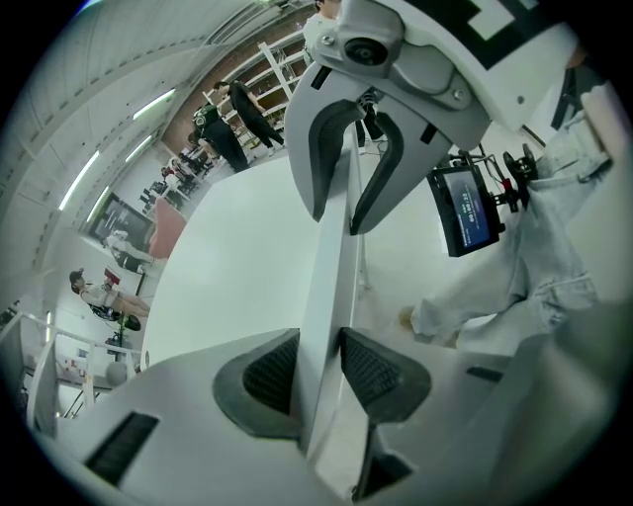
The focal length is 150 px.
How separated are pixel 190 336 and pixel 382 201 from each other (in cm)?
42.3

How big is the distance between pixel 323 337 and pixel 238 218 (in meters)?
0.356

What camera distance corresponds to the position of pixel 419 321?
66.7cm

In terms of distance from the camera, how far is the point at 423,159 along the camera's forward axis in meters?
0.071

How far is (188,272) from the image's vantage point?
339mm

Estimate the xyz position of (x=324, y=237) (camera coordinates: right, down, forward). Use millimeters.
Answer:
(5, -13, 116)

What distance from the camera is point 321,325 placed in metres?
0.096

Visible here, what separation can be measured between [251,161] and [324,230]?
3.441 metres

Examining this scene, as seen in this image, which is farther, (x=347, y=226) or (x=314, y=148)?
(x=347, y=226)

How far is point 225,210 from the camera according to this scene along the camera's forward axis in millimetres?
392

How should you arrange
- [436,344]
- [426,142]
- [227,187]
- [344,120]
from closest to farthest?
[426,142], [344,120], [227,187], [436,344]

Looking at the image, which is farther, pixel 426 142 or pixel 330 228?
pixel 330 228

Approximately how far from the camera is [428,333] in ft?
2.181

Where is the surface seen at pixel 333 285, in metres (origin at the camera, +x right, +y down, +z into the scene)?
(0.011, 0.022, 0.104)

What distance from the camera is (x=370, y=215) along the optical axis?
11.0 cm

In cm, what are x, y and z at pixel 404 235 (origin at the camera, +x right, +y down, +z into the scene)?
(60.4, -12.8, 95.6)

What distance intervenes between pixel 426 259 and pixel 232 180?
3.668ft

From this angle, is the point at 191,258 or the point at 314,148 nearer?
the point at 314,148

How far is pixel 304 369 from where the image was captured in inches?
3.32

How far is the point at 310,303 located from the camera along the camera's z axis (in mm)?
102

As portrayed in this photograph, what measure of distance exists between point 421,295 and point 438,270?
0.204 metres

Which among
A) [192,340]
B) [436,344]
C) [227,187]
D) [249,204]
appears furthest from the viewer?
[436,344]

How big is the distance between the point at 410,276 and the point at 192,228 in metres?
1.122
